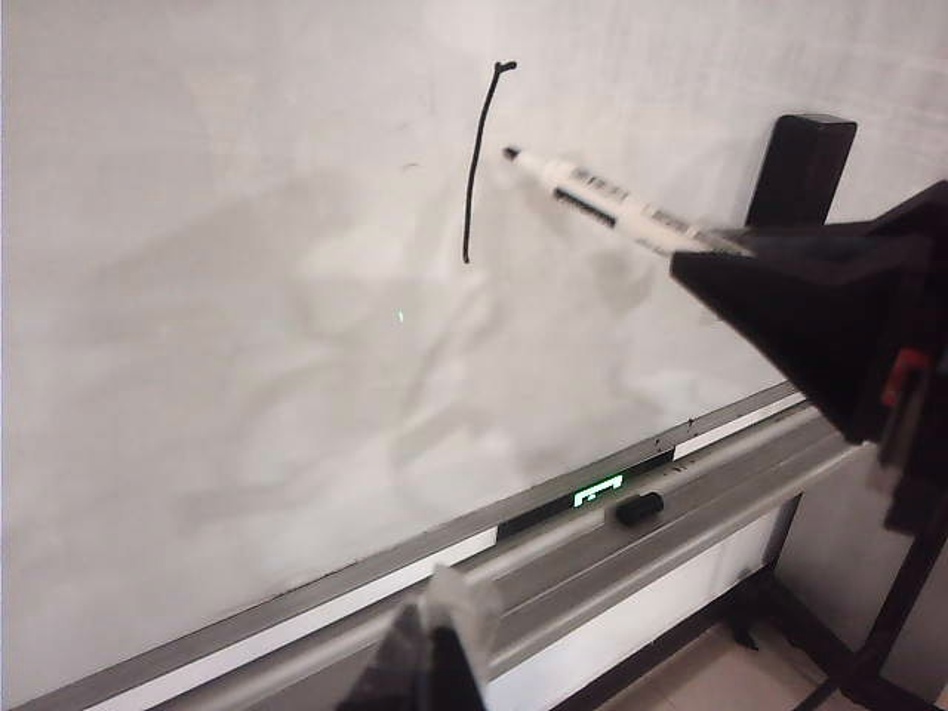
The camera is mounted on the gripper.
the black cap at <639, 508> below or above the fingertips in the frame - above
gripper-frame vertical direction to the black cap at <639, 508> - down
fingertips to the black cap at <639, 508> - 394 mm
